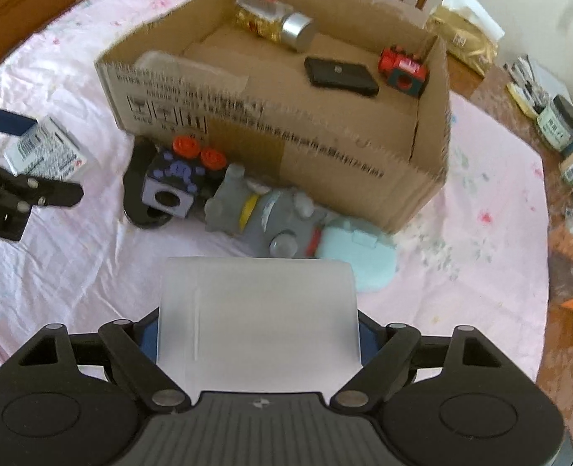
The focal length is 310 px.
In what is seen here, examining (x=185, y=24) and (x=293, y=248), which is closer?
(x=293, y=248)

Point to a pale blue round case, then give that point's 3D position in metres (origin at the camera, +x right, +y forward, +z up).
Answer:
(359, 254), at (0.048, 0.201, -0.014)

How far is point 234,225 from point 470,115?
0.34 metres

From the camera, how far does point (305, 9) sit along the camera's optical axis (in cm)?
30.7

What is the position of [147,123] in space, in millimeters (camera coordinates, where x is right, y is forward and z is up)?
(-106, 214, 85)

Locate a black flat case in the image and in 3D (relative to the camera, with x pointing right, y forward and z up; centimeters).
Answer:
[341, 77], at (5.4, 26.9, 14.9)

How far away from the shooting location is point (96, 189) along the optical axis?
0.692ft

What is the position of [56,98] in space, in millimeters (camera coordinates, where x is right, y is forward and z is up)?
(-239, 239, 145)

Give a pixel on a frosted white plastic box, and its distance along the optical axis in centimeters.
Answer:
[259, 300], 11.6 centimeters

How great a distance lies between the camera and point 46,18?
0.35 metres

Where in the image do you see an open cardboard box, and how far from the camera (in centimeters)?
(292,133), 17.5 centimeters

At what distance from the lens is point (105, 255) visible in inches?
7.56

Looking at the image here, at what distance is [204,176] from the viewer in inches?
7.58

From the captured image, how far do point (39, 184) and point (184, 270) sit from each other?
10.1 cm

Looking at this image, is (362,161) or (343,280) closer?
(343,280)

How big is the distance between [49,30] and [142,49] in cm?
30.1

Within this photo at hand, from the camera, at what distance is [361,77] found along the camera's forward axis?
0.28 m

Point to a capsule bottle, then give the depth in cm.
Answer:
(276, 20), 26.8 cm

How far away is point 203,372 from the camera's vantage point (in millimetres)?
103

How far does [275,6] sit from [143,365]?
33.9cm

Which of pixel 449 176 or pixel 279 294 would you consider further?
pixel 449 176

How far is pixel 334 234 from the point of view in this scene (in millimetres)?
204

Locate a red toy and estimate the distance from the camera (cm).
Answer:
[403, 68], 27.3 cm
